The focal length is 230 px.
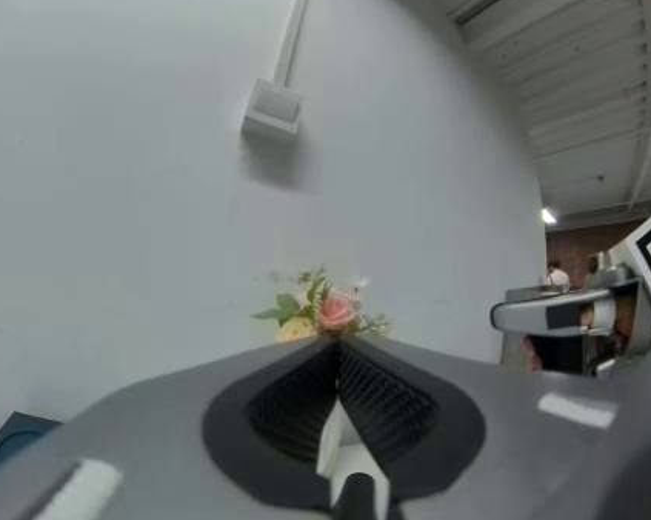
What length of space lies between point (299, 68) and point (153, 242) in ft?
1.38

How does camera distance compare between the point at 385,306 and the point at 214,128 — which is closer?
the point at 214,128

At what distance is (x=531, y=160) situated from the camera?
4.119 ft

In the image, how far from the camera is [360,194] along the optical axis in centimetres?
44.4

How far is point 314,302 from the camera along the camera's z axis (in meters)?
0.25

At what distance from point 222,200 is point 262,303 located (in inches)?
6.56

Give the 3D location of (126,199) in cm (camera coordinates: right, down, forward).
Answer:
(-27.1, -7.3, 25.2)

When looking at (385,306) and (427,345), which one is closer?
(385,306)

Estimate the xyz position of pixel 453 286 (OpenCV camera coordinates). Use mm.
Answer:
(354, 83, 605)

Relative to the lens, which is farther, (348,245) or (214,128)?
(348,245)

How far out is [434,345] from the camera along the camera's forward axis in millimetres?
563

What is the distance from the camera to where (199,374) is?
67mm

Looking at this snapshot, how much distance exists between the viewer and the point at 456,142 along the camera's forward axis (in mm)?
652

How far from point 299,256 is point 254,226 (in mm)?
87

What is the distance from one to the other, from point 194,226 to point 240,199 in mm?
80

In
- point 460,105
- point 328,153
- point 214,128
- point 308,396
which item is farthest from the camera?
point 460,105

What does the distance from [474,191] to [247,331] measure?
80.0 centimetres

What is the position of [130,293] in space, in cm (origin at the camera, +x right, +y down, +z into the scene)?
(-25.8, 5.3, 25.9)

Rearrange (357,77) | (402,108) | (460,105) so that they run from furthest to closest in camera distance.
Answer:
(460,105), (402,108), (357,77)

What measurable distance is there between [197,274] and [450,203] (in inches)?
25.36

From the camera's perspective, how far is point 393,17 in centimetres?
53.4

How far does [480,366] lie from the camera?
0.228ft

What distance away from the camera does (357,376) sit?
0.10 metres
